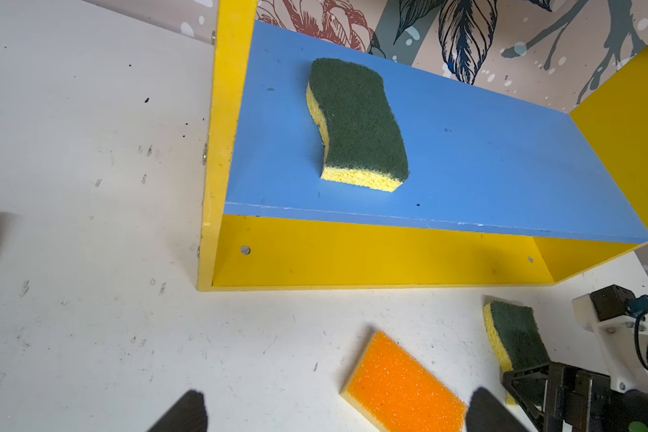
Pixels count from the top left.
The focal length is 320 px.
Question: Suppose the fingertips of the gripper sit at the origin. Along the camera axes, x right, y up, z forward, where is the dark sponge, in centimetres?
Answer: (22.3, -8.4, 30.0)

